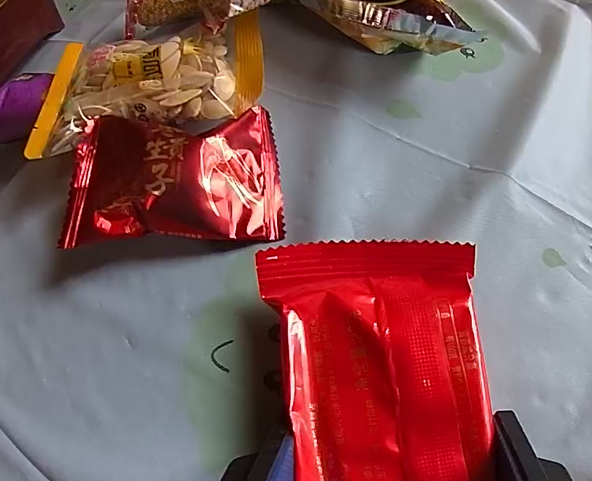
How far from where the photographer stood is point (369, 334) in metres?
0.110

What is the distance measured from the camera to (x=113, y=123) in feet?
0.498

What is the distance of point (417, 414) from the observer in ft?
0.322

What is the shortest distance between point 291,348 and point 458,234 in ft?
0.220

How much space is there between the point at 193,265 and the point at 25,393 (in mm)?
79

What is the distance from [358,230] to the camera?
0.144 m

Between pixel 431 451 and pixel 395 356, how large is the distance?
25 mm

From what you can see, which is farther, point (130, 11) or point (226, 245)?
point (130, 11)

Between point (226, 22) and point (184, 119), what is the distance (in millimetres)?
54

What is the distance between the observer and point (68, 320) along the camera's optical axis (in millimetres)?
144

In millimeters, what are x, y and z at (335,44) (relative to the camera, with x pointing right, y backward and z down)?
(14, -194, -91)

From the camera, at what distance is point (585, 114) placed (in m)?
0.159

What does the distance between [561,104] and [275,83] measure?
12.2 centimetres

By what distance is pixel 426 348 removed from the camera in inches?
4.15

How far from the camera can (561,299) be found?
122mm

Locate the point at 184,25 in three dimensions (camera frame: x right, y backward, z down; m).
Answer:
(-0.065, -0.217, -0.115)

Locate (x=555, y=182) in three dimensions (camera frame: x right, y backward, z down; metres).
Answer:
(0.093, -0.143, -0.024)

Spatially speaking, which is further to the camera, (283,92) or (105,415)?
(283,92)

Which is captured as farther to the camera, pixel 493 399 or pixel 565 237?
pixel 565 237

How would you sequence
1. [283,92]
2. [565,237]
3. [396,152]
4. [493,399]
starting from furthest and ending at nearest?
[283,92], [396,152], [565,237], [493,399]

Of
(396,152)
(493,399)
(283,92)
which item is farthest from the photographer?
(283,92)

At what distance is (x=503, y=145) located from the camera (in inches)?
6.08

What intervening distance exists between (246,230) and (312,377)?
56mm
